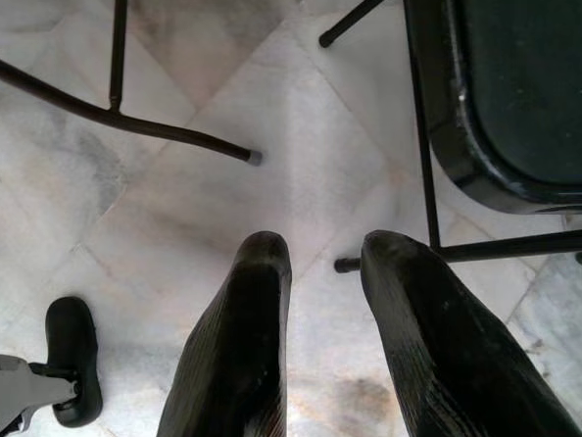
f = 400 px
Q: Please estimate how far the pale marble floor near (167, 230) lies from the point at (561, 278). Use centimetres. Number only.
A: 69.7
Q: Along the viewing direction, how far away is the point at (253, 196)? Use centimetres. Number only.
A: 68.1
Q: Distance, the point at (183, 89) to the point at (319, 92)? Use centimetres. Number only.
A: 24.6
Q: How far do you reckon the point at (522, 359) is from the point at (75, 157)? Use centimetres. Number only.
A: 74.6
